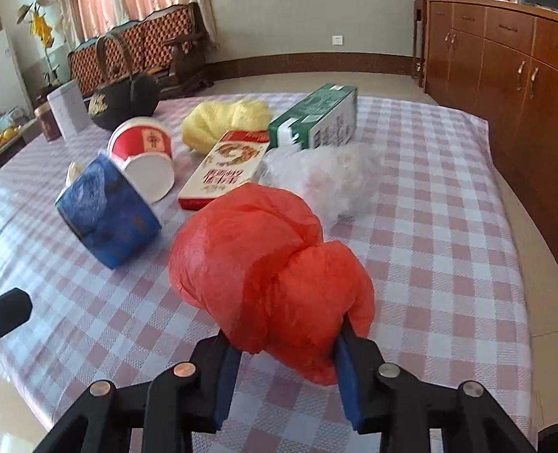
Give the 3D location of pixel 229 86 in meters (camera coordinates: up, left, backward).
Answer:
(1.204, 0.427, -2.242)

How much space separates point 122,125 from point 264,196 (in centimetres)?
23.5

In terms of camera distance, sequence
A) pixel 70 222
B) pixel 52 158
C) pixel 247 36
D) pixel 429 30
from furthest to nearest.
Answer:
pixel 247 36, pixel 429 30, pixel 52 158, pixel 70 222

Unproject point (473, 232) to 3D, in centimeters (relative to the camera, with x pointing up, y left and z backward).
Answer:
(-0.3, -14.4, -17.9)

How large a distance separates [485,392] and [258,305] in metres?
0.080

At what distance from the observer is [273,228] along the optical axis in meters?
0.106

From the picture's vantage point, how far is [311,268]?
10.2cm

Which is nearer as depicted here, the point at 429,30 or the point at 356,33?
the point at 429,30

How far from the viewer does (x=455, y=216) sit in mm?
194

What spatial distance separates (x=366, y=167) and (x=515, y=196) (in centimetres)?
113.0

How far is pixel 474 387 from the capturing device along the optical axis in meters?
0.061

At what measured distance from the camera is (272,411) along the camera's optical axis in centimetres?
11.5

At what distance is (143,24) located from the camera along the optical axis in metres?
1.938

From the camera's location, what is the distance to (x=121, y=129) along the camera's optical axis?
0.261m

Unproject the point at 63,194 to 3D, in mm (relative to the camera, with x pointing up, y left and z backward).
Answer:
(25, 153, -162)

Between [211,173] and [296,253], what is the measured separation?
0.427 feet

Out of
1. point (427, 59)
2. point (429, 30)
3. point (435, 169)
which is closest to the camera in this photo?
point (435, 169)

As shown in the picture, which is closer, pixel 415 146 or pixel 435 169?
pixel 435 169

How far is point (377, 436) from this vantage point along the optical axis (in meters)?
0.098

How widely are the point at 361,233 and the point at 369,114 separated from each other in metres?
0.229

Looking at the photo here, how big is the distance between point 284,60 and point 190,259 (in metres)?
2.630

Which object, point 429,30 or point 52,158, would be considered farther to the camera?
point 429,30

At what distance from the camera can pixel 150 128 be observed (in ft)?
0.869
